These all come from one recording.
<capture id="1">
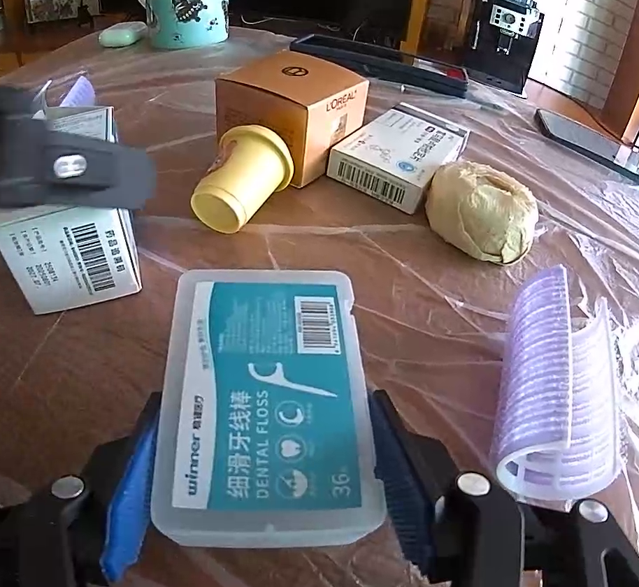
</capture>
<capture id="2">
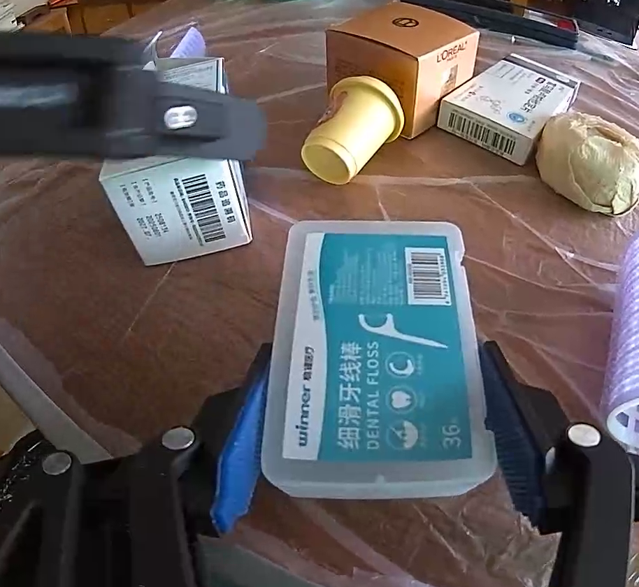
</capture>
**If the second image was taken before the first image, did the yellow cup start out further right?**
yes

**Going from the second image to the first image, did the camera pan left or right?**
right

